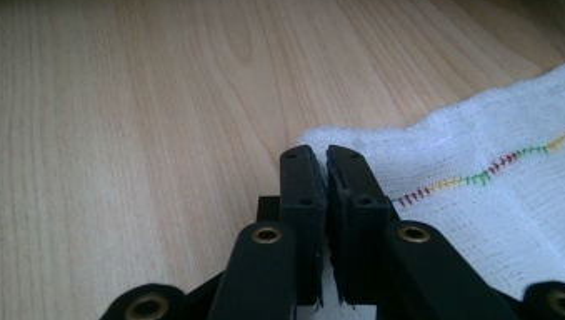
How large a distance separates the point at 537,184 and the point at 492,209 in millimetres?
20

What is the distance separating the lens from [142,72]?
13.2 centimetres

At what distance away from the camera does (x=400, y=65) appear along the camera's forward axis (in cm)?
14.4

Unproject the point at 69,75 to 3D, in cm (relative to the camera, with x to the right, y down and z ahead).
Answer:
(-7.6, -3.0, 12.8)

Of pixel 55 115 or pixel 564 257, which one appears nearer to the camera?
pixel 564 257

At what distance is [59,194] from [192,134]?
0.143 feet

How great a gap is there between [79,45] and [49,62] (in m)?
0.012

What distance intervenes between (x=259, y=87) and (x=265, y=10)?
0.130 feet

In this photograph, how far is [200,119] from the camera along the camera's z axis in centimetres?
12.6

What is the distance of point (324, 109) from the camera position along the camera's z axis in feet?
0.433

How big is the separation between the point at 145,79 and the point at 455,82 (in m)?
0.120

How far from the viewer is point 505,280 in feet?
0.298

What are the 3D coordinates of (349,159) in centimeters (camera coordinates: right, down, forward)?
(1.7, 0.0, 9.1)

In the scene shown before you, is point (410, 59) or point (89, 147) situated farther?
point (410, 59)

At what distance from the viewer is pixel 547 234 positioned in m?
0.097

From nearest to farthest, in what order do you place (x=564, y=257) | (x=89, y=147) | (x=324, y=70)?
1. (x=564, y=257)
2. (x=89, y=147)
3. (x=324, y=70)

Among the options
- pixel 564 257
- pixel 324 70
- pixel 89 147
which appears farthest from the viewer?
pixel 324 70

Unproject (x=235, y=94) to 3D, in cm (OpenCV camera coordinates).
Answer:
(-1.7, -2.4, 13.1)

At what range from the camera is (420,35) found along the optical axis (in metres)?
0.153

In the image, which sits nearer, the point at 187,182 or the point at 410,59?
the point at 187,182

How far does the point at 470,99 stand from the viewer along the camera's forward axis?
13.9cm

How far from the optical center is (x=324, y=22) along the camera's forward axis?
5.93 inches
